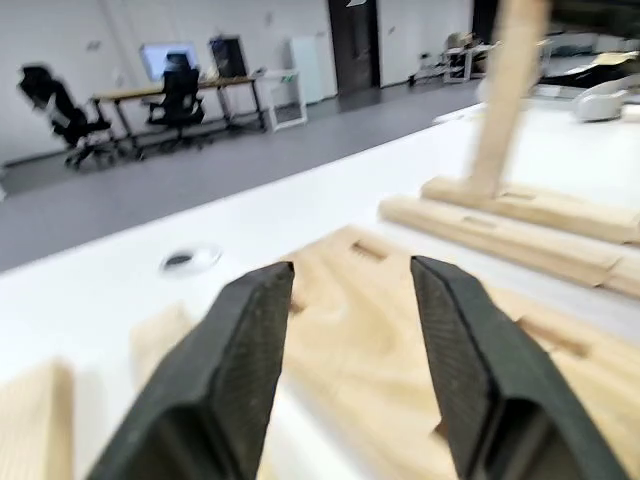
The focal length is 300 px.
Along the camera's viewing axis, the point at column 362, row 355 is 17.5 centimetres out.
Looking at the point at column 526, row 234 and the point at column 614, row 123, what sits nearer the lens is the point at column 526, row 234.
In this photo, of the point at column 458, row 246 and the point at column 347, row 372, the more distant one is the point at column 458, row 246.
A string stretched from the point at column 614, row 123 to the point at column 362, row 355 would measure 70.5 centimetres.
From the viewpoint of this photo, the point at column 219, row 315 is 6.5 centimetres away.
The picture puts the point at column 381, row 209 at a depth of 37.2 centimetres.
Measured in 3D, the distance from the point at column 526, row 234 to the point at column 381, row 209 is 15.6 centimetres.
